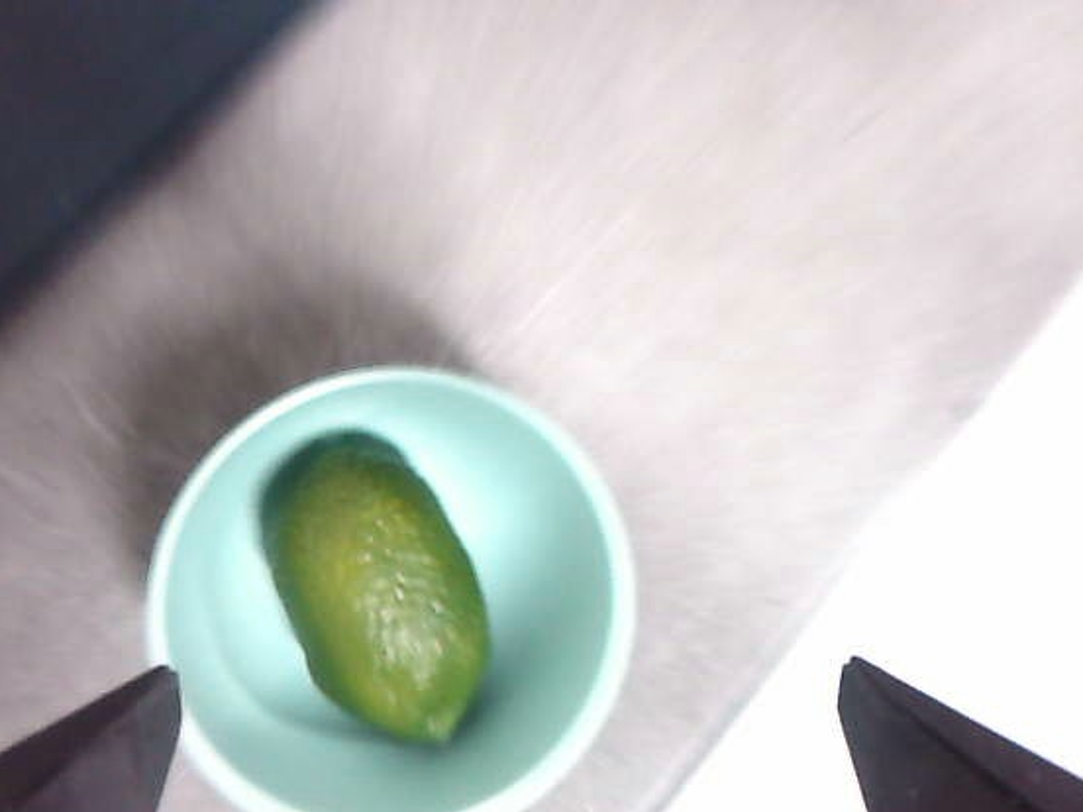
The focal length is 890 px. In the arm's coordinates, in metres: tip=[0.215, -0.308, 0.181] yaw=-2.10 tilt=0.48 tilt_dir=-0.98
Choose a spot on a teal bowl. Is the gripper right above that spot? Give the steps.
Teal bowl: pixel (530, 508)
Going straight down, the gripper lands at: (423, 613)
Error right in the picture: about 0.034 m
Error up in the picture: about 0.028 m
Picture right, in the arm's axes = (cos(yaw), sin(yaw)) = (cos(-2.10), sin(-2.10)) = (-0.505, -0.863)
Picture up, in the arm's axes = (-sin(yaw), cos(yaw)) = (0.863, -0.505)
Move = error right * picture right + error up * picture up = 0.034 * (-0.505, -0.863) + 0.028 * (0.863, -0.505) = (0.007, -0.043) m
New position = tip + move = (0.215, -0.308) + (0.007, -0.043) = (0.222, -0.351) m
Distance to move = sqrt(0.007^2 + (-0.043)^2) = 0.044 m
Lined up (within 0.02 m)? 0.044 >= 0.02, so no
